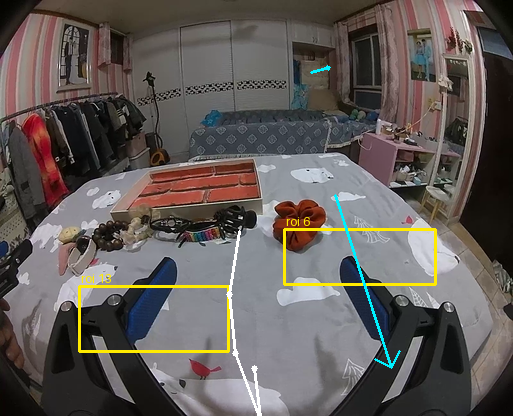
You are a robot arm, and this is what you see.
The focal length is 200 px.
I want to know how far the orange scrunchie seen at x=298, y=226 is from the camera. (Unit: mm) 277
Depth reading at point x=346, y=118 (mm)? 2510
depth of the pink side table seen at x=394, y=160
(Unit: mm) 1391
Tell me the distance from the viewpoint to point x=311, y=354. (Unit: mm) 147
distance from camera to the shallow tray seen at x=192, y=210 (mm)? 354
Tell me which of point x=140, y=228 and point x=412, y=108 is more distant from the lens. point x=412, y=108
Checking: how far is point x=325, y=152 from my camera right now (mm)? 1800
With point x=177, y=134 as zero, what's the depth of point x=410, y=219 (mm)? -3072
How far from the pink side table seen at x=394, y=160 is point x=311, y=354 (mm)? 1772
